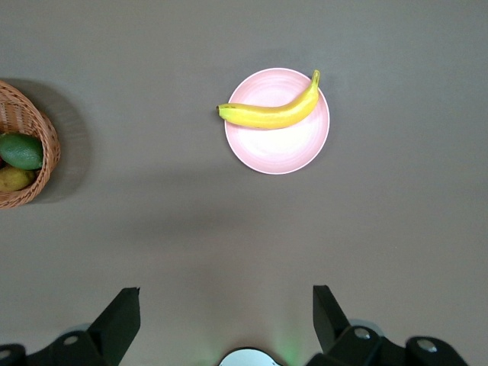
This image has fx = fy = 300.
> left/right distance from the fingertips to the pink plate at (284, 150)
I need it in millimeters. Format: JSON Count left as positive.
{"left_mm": -90}
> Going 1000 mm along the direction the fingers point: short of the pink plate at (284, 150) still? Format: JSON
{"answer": false}
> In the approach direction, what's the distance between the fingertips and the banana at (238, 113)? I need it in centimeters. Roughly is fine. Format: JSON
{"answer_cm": 38}
